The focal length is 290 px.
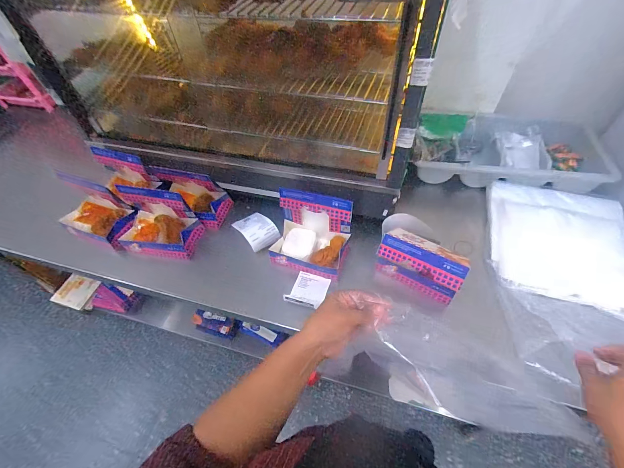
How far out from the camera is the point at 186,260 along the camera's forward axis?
91.9cm

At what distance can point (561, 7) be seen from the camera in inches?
30.78

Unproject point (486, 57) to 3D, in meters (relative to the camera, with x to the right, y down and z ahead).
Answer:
(0.541, -0.548, 0.911)

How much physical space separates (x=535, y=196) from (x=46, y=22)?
4.174 ft

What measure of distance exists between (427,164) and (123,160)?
0.850 metres

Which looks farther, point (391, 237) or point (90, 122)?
point (90, 122)

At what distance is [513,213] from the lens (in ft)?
2.416

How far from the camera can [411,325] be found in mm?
699

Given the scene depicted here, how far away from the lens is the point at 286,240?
0.737 m

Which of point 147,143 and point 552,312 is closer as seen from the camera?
point 552,312

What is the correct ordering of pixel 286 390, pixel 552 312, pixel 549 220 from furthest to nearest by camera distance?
pixel 549 220, pixel 552 312, pixel 286 390

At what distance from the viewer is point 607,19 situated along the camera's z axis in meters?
0.775

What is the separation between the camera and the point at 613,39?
790mm

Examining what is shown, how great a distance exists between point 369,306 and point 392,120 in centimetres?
35.1

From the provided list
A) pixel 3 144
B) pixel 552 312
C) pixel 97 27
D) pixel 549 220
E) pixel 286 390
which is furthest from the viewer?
pixel 3 144

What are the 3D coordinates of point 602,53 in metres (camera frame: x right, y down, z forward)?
(0.797, -0.494, 0.806)

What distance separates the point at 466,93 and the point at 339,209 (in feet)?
2.400

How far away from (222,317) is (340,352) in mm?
956

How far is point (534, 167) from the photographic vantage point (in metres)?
0.834

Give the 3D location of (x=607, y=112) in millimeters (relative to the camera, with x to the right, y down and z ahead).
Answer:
(895, -368, 890)

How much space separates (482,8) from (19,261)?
1.356 m

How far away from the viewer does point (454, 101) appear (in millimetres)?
1073

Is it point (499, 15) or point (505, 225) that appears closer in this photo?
point (505, 225)
